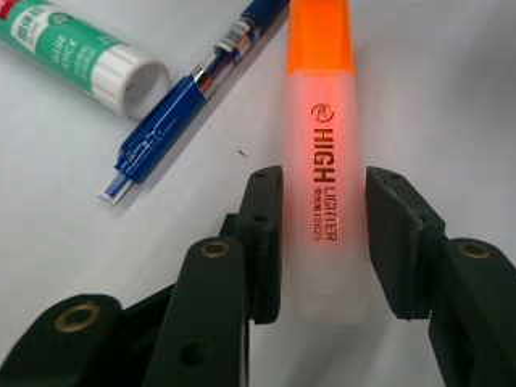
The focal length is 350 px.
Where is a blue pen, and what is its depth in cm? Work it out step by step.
Location: (144, 149)
Opposite edges: (176, 85), (202, 106)
Span in the image = √((202 - 176)² + (106 - 85)²) = 33 px
Actual span ≈ 1.3 cm
Depth = focal length × actual span / span in the image = 350 × 1.3 / 33 = 13.8 cm
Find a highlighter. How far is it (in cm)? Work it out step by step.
Location: (326, 278)
Opposite edges: (284, 162), (362, 162)
Span in the image = 362 - 284 = 78 px
Actual span ≈ 2.1 cm
Depth = focal length × actual span / span in the image = 350 × 2.1 / 78 = 9.4 cm
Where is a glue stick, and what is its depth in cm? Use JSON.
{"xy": [108, 68], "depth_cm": 12.1}
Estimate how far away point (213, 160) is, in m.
0.137
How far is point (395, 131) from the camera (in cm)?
14.6
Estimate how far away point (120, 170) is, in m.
0.125
